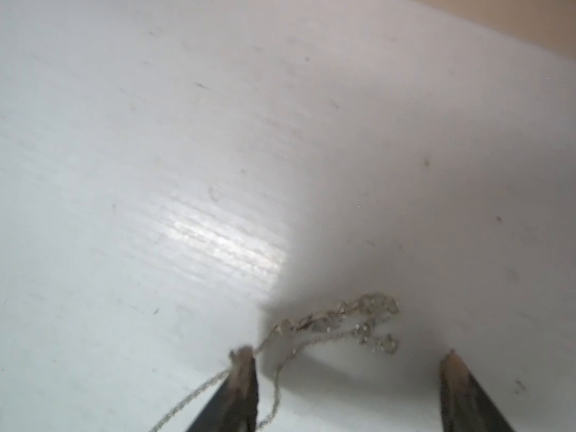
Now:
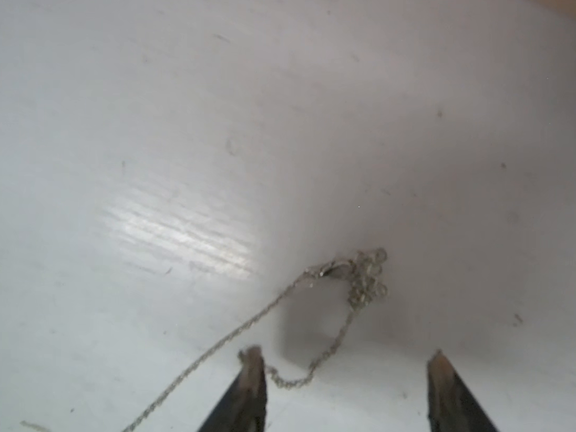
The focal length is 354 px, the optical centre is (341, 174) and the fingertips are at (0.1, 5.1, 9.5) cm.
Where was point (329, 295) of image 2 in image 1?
[321, 340]
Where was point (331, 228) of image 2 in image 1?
[315, 277]
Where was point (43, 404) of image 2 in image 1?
[46, 428]
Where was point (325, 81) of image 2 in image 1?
[304, 128]
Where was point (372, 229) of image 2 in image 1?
[358, 279]
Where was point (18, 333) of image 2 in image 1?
[24, 360]
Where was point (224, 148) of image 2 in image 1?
[206, 194]
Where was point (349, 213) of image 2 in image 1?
[334, 261]
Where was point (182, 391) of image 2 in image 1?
[172, 428]
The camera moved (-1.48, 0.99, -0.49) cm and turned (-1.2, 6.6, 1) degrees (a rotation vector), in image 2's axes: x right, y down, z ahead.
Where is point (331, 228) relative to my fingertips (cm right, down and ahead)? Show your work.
Same point in image 1: (315, 277)
Lens distortion: small
With the camera's turn undone = (315, 277) rotated by (1.2, -6.6, -1) degrees = (276, 271)
Disparity in x = 276 - 331 = -55 px
Pixels from centre = 276 - 341 = -65 px
Depth = (focal length * move right - pixels from centre * move ahead) / disparity = (354 * (-1.48) - (-65) * (-0.49)) / (-55) = (-523.92 - 31.85) / (-55) = -555.77 / (-55) = 10.1 cm
Right of the camera = (x - centre x) * depth / focal length = (331 - 341) * 10.1 / 354 = -0.3 cm
Down from the camera = (y - centre y) * depth / focal length = (228 - 174) * 10.1 / 354 = 1.5 cm
From the fingertips = (right, down, depth) - fingertips = (-0.3, 1.5, 10.1) - (0.1, 5.1, 9.5) = (-0.4, -3.6, 0.6) cm
Would closing now pinch that exact spot? no
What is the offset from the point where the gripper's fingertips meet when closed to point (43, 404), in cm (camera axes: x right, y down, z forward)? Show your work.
Same point in image 1: (46, 428)
Lens distortion: small
With the camera's turn undone = (46, 428) rotated by (1.2, -6.6, -1) degrees = (-20, 450)
Disparity in x = -20 - 43 = -63 px
Pixels from centre = -20 - 341 = -361 px
Depth = (focal length * move right - pixels from centre * move ahead) / disparity = (354 * (-1.48) - (-361) * (-0.49)) / (-63) = (-523.92 - 176.89) / (-63) = -700.81 / (-63) = 11.1 cm
Right of the camera ~ -9.4 cm
Down from the camera ~ 6.7 cm
From the fingertips = (right, down, depth) - fingertips = (-9.4, 6.7, 11.1) - (0.1, 5.1, 9.5) = (-9.5, 1.6, 1.6) cm
Would closing now pinch that exact spot? no
